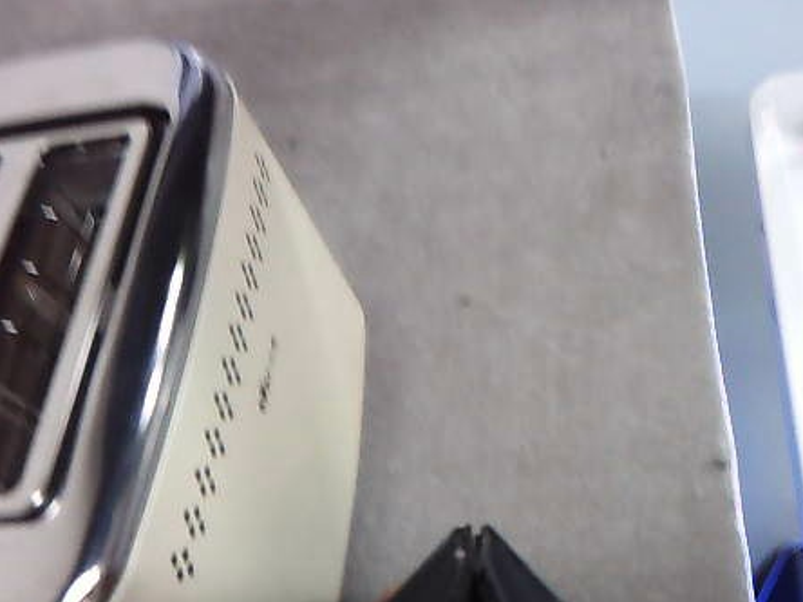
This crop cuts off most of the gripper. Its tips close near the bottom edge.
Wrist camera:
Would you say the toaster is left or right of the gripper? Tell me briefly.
left
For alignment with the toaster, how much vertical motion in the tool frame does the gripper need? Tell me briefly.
0.4 centimeters up.
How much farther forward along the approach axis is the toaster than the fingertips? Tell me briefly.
Roughly 13.7 centimeters ahead of the tips.
